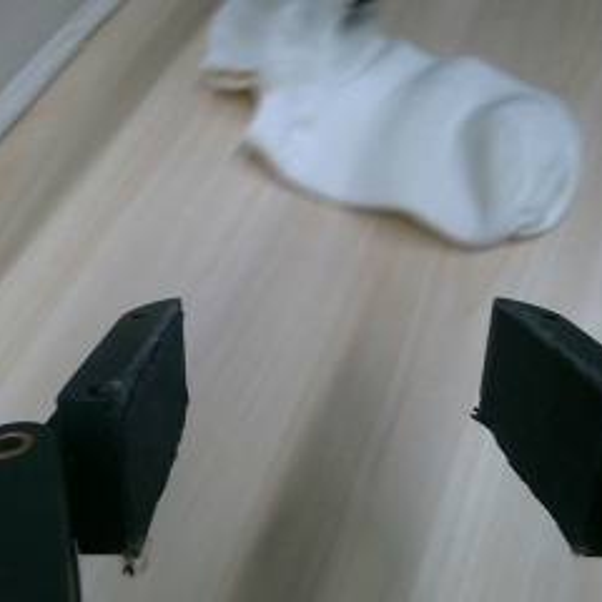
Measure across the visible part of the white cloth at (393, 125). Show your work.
Actual size ~ 14.7 cm
Edges: (209, 43), (567, 203)
Size in pixels = sqrt((567 - 209)**2 + (203 - 43)**2) = 392 px
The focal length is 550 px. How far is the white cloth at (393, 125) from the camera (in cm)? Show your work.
Depth = focal length * actual size / size in pixels = 550 * 14.7 / 392 = 20.6 cm
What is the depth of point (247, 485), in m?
0.150
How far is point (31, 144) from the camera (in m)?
0.201
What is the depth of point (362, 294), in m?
0.176
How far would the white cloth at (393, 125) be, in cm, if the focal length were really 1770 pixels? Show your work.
Depth = focal length * actual size / size in pixels = 1770 * 14.7 / 392 = 66.4 cm
